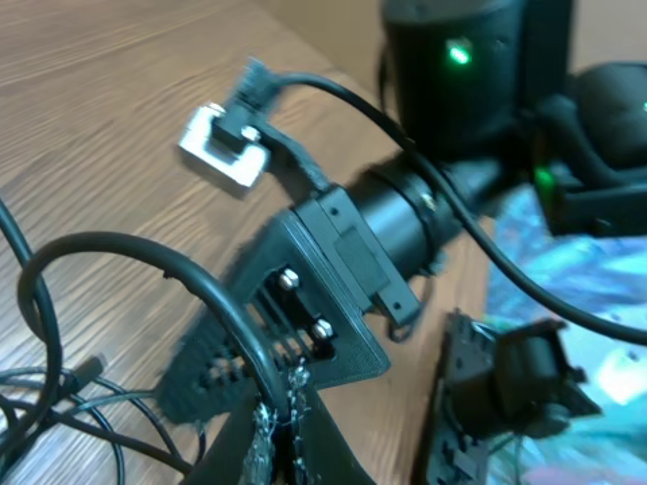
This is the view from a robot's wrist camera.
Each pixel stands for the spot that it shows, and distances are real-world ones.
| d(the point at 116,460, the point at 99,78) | 17.1 inches |
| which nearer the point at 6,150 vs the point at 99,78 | The point at 6,150 |
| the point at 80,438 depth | 12.0 inches |
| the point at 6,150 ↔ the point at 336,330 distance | 16.3 inches |
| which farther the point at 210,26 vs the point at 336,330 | The point at 210,26 |
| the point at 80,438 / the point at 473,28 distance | 13.9 inches |
